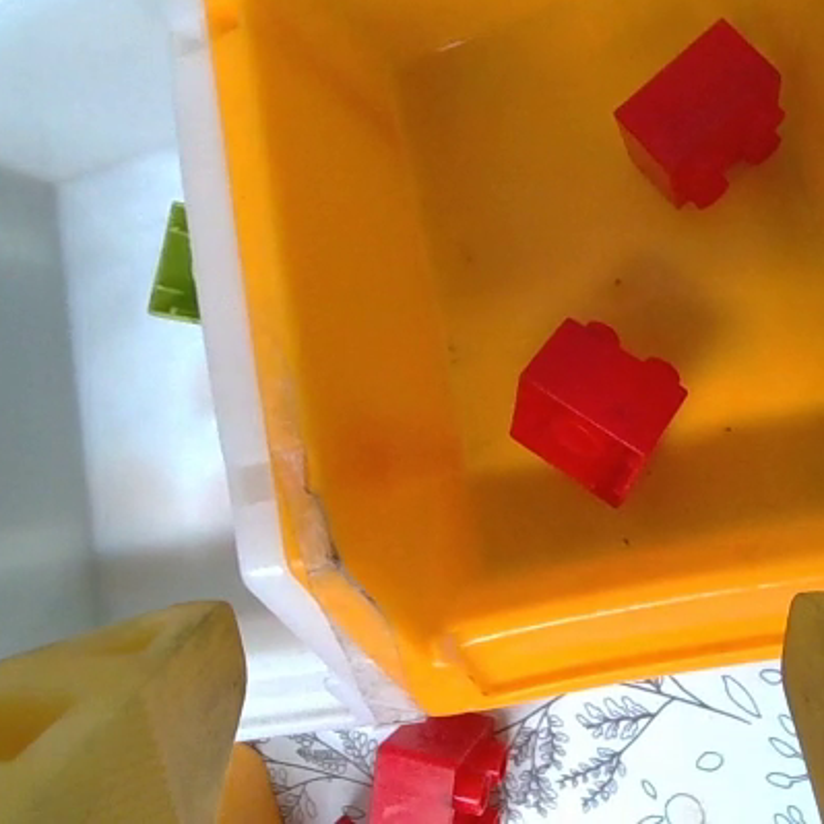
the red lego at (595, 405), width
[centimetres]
3.2
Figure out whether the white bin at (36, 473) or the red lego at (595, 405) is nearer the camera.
red lego
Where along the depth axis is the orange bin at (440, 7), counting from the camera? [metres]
0.196
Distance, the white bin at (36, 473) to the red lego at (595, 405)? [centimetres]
17.6
